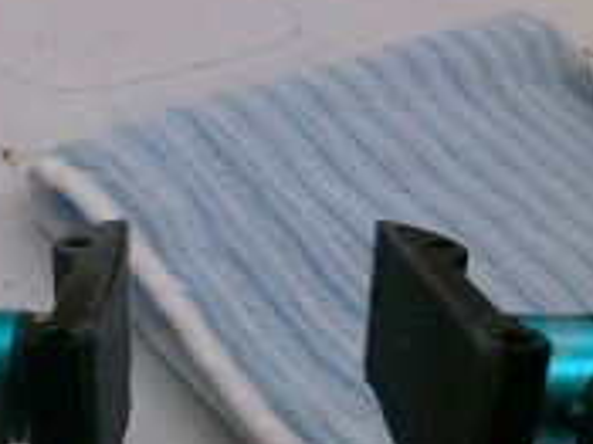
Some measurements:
Estimate how far from the lens the cloth near [509, 116] is.
Answer: 0.308 m
depth of the towel near [408, 160]
Answer: 0.255 m
How far into the scene is the point at [150, 198], counting from the camera?
Answer: 0.184 m
Camera-wise, the point at [18, 266] or the point at [181, 15], which is closer?
Answer: the point at [18, 266]
